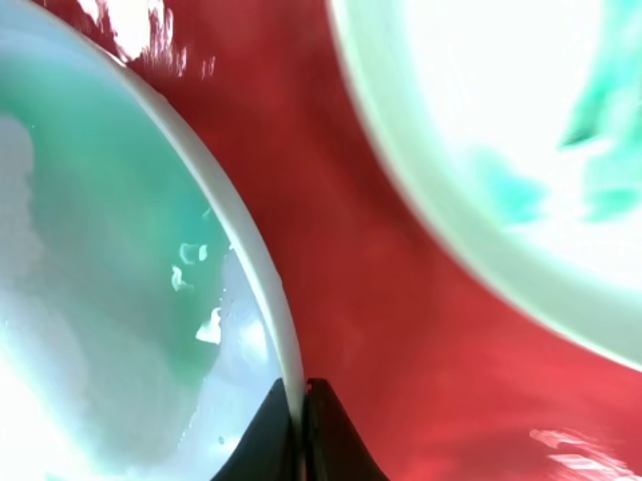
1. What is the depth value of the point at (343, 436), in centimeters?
Close to 6.7 centimeters.
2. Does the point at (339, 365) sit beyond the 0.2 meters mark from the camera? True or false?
false
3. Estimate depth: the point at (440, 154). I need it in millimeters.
I'd estimate 108 millimeters.
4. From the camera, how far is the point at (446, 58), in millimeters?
103 millimeters.
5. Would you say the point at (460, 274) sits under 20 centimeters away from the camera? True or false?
true
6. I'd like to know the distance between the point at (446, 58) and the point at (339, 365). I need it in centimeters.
Estimated: 8.6 centimeters.
